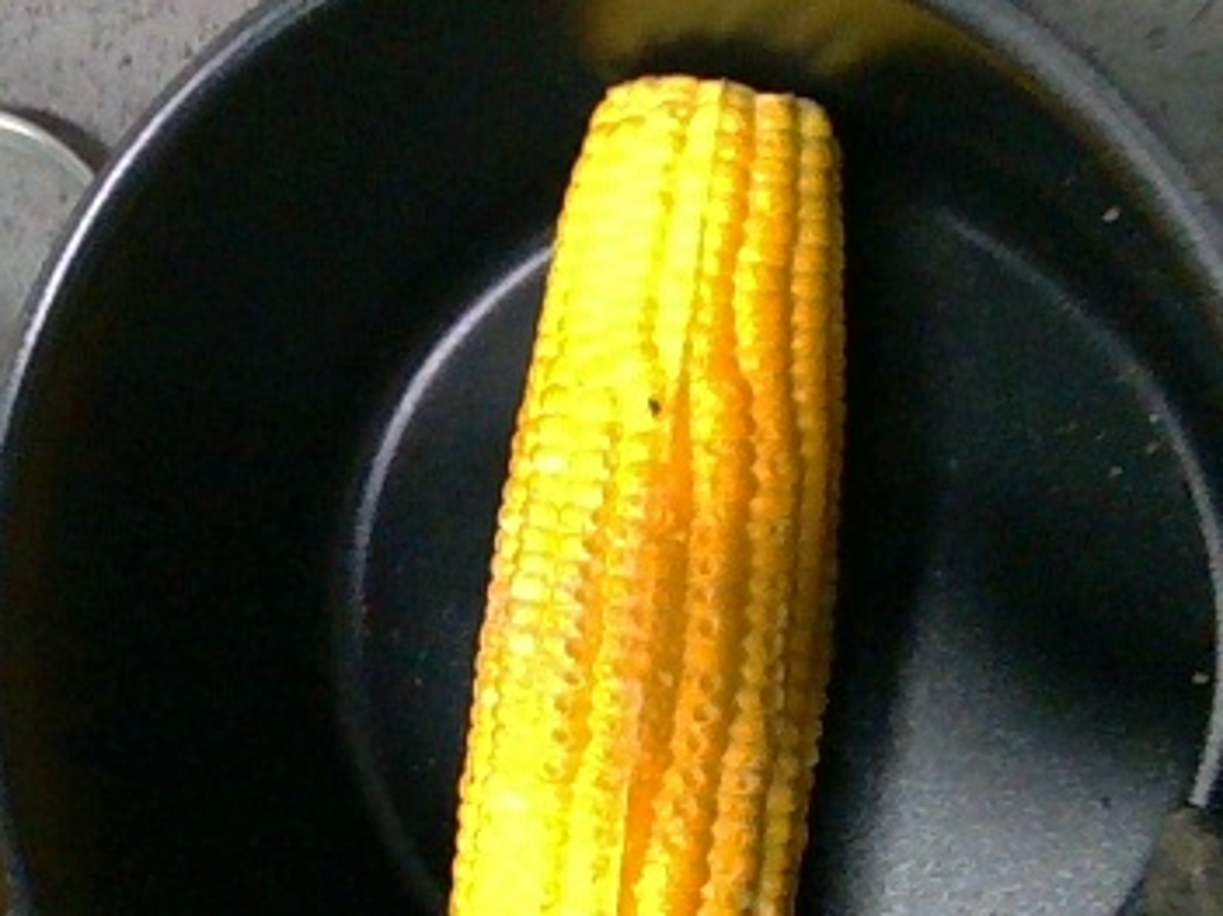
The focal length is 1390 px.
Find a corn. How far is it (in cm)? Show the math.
Position in the image: (656, 632)
Edges: (488, 599), (827, 645)
Size in pixels = sqrt((827 - 488)^2 + (645 - 599)^2) = 342 px
Physical size ≈ 4.8 cm
Depth = focal length * physical size / size in pixels = 1390 * 4.8 / 342 = 19.5 cm
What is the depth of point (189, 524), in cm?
23.5
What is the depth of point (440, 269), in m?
0.240
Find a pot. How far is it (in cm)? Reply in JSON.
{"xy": [238, 496], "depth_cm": 24.3}
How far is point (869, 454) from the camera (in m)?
0.213
